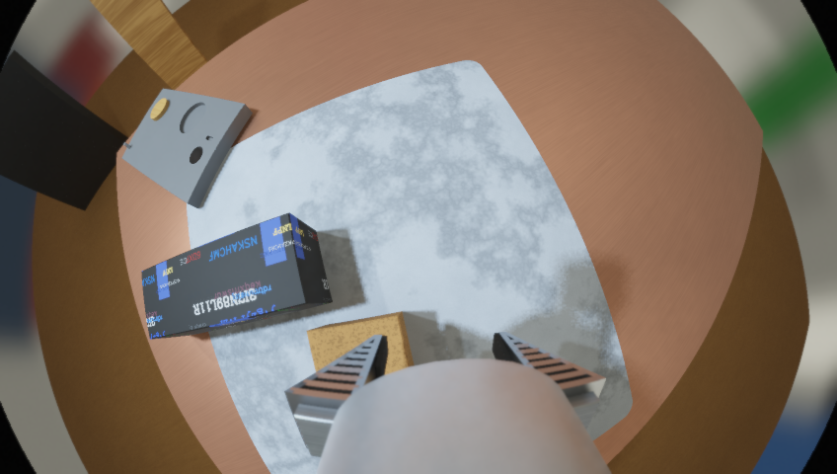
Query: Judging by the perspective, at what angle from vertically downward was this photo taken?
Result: 12 degrees
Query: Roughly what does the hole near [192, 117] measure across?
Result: 40mm
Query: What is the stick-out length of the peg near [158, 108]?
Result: 6mm
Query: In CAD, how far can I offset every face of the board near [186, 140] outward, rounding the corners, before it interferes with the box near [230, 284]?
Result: 59mm
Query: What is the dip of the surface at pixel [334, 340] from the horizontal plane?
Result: 0 degrees
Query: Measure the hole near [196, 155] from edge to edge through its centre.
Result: 19mm
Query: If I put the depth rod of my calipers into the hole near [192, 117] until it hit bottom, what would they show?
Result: 6mm
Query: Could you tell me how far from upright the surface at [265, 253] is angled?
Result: 90 degrees
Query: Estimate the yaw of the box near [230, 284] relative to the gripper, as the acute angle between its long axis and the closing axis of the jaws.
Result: 16 degrees
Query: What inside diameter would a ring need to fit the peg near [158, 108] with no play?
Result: 31mm
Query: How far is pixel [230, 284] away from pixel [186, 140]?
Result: 188mm
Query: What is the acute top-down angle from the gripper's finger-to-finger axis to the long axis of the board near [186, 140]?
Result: 23 degrees
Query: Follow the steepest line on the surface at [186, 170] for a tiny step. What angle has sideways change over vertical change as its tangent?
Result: 90 degrees
